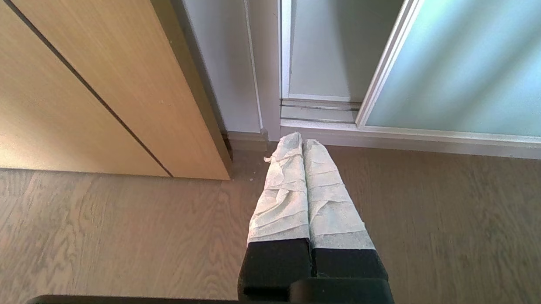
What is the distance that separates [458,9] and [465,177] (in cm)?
48.4

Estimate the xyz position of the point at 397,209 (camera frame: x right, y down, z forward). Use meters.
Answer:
(0.322, 0.146, 0.714)

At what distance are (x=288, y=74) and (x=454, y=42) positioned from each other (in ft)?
1.212

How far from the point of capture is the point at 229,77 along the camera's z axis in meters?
0.549

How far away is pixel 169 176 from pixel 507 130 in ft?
2.804

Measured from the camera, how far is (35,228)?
27.87 inches

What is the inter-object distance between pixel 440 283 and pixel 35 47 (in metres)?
0.844

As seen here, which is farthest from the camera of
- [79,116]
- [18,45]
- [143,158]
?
[143,158]

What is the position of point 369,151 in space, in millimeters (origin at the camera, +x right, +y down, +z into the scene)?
(276, -1, 791)

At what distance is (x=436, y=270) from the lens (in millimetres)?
646

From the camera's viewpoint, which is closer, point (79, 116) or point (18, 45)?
point (18, 45)

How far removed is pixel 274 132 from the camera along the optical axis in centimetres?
77.3

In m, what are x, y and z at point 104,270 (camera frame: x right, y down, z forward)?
(-0.383, 0.275, 0.653)

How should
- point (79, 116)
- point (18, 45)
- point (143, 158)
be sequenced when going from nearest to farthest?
1. point (18, 45)
2. point (79, 116)
3. point (143, 158)

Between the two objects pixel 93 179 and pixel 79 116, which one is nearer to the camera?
pixel 79 116

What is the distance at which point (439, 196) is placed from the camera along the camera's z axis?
726 mm

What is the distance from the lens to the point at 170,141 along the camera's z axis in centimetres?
54.8

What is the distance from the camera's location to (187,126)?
492mm

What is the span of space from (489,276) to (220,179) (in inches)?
26.61

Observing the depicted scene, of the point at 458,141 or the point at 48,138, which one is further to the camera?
the point at 458,141

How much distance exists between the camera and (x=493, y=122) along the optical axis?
2.189 ft

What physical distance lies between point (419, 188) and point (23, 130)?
0.897 m

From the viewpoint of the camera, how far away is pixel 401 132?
0.735m
